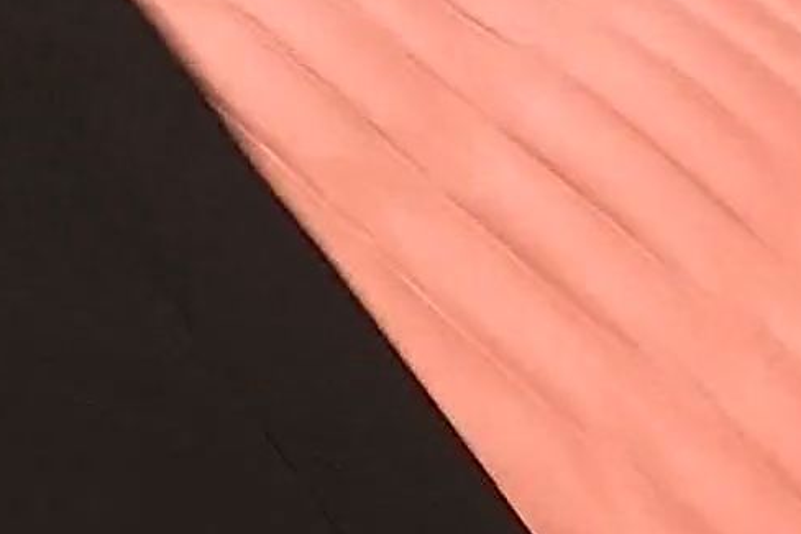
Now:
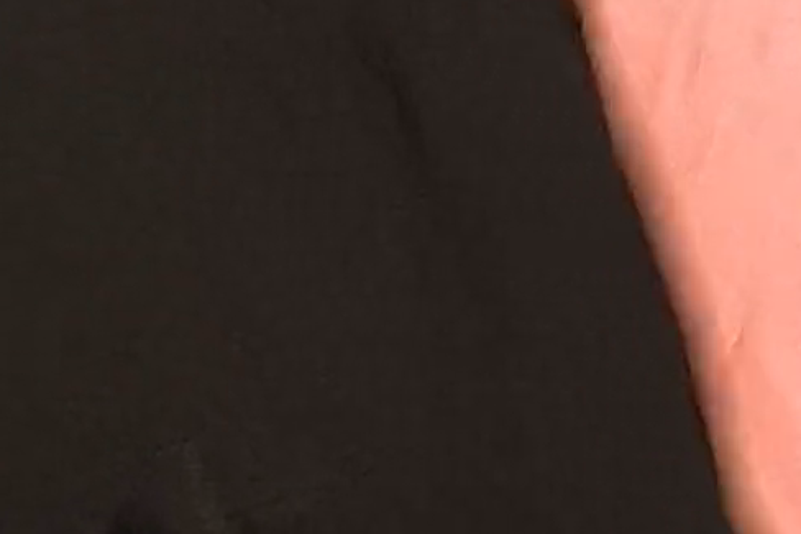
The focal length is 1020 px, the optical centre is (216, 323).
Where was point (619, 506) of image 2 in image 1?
out of view
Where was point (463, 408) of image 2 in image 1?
out of view
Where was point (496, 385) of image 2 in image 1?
out of view
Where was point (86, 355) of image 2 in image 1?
out of view
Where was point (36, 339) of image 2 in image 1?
out of view
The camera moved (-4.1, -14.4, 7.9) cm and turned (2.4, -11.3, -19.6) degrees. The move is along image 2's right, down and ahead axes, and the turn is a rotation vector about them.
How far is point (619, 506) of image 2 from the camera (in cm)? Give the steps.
Same point in image 1: out of view, so can't triangulate
Depth by eye ≈ 15.1 cm
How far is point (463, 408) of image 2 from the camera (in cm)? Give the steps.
Same point in image 1: out of view, so can't triangulate
Depth by eye ≈ 16.1 cm
